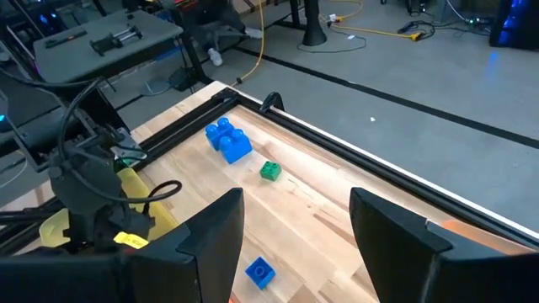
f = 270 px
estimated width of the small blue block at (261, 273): 0.038 m.
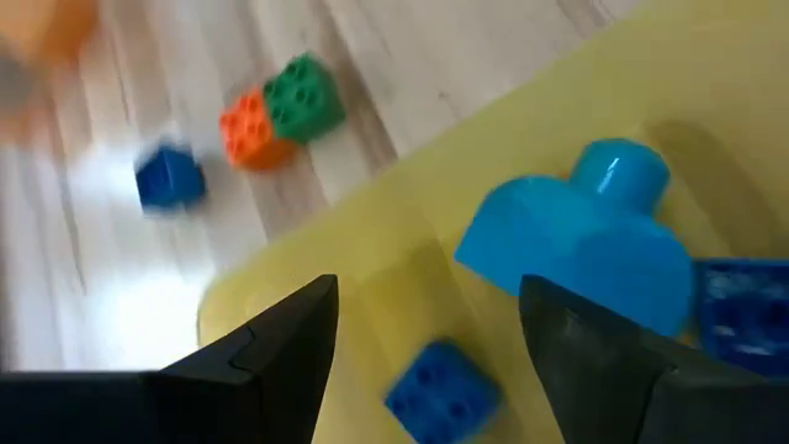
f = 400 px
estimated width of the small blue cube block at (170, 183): 0.038 m.
